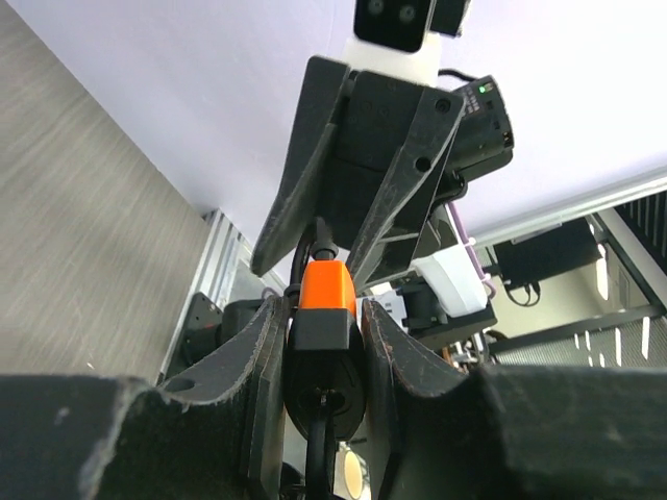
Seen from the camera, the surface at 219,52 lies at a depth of 61.7 centimetres.
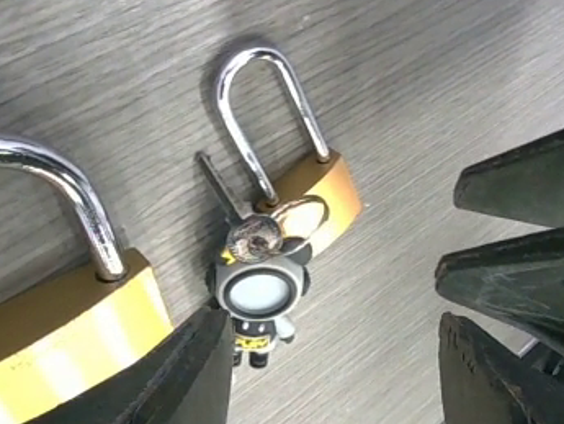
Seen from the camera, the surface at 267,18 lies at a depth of 16.7 centimetres.
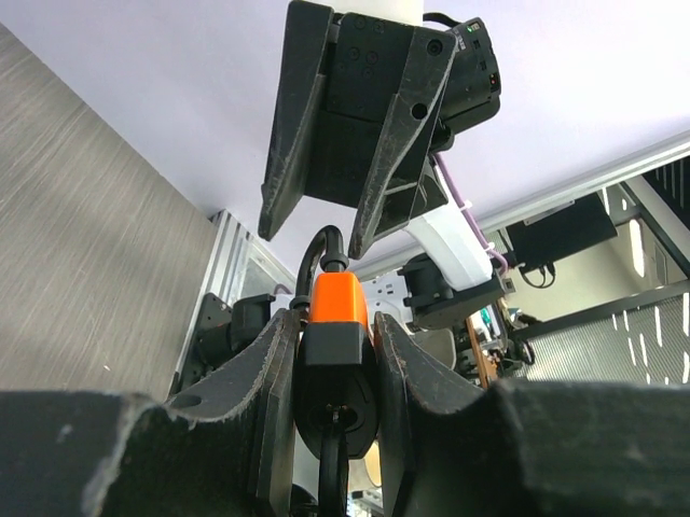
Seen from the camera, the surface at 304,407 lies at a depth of 11.9 centimetres.
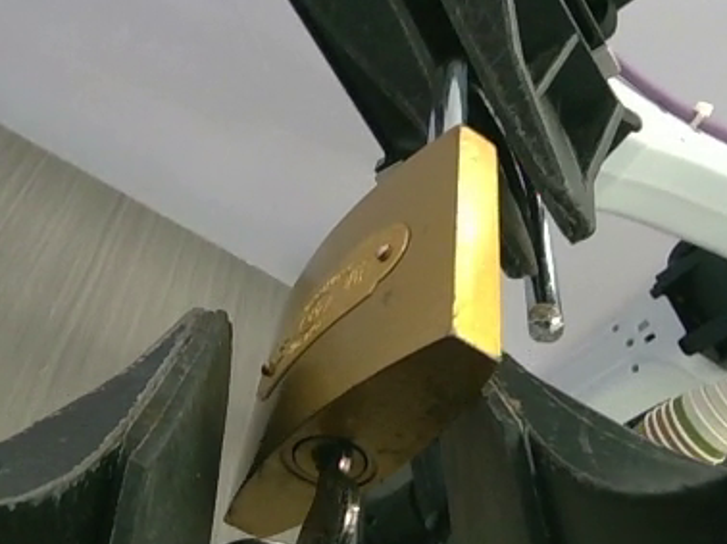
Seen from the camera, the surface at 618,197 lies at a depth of 38.0 centimetres.
